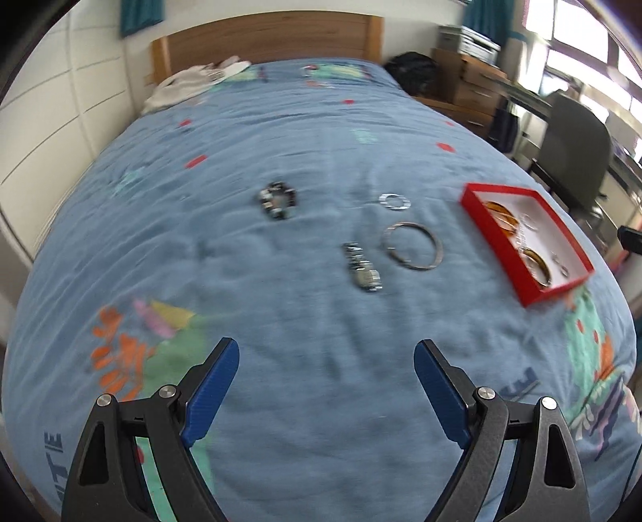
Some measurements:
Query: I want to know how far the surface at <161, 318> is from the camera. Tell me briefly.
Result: From the lens, the surface at <161, 318> is about 210 mm away.
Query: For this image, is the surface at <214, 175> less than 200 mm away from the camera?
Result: no
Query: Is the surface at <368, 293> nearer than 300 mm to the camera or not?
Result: yes
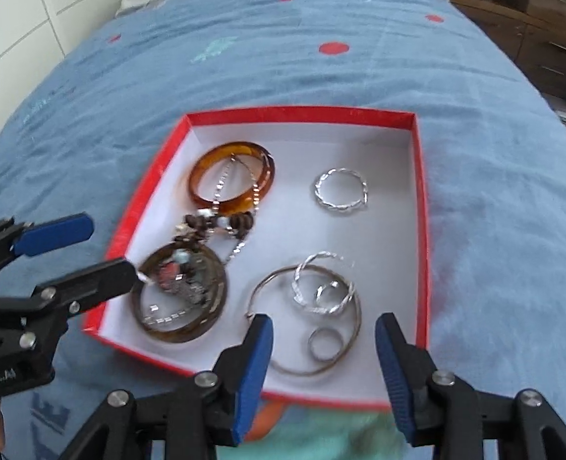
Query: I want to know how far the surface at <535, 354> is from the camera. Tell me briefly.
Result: From the lens, the surface at <535, 354> is about 127 mm away.
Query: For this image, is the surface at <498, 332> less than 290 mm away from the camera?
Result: yes
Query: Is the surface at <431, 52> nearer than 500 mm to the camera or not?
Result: yes
